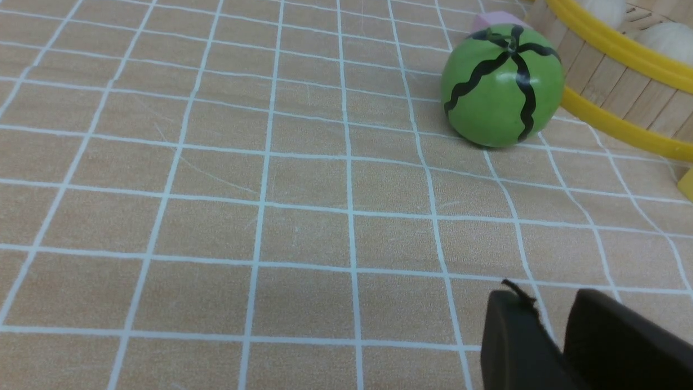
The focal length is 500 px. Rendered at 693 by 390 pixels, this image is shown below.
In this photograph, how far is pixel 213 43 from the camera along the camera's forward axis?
14.30 inches

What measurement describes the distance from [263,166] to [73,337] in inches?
5.01

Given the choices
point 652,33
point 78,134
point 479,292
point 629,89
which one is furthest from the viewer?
point 652,33

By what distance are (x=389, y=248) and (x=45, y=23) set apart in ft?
0.92

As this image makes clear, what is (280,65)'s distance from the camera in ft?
1.19

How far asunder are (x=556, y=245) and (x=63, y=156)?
0.27m

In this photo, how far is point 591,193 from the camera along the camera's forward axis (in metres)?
0.32

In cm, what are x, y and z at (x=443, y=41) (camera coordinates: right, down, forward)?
(8.4, -13.2, 43.4)

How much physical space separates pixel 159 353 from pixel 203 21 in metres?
0.27

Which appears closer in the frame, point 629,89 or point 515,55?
point 515,55

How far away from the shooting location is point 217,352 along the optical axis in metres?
0.20

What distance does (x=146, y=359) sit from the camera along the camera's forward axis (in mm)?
199

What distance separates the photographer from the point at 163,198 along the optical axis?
0.26m

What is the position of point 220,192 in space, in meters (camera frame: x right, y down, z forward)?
(-0.066, -0.001, 0.266)

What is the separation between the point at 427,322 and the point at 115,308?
137 millimetres

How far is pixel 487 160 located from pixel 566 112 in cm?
10.8

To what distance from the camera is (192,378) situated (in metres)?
0.20

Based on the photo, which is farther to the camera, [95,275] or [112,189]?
[112,189]

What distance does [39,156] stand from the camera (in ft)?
0.85

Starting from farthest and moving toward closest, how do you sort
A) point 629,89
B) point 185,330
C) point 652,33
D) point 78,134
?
point 652,33 → point 629,89 → point 78,134 → point 185,330

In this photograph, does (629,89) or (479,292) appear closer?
(479,292)

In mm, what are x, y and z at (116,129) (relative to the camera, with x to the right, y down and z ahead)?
(-129, -37, 284)

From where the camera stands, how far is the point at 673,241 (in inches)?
11.90
